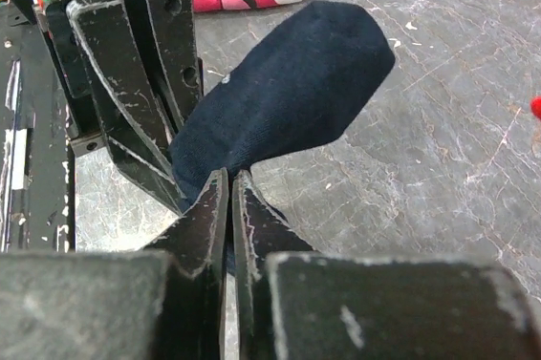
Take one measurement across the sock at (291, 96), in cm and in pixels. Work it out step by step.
Physical span ≈ 11.5 cm
Edge pixels: (184, 196), (374, 20)
Apparent span = √((374 − 184)² + (196 − 20)²) = 259 px
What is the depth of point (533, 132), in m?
0.33
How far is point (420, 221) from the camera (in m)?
0.31
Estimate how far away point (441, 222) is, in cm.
30.9
